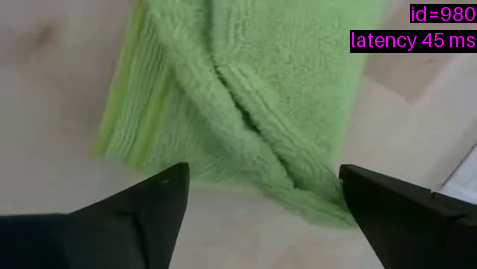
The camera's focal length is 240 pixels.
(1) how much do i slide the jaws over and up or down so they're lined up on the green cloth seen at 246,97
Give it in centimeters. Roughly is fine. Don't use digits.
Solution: Left: one centimetre, then up: four centimetres
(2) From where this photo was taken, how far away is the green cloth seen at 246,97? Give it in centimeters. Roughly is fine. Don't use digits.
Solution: Ten centimetres
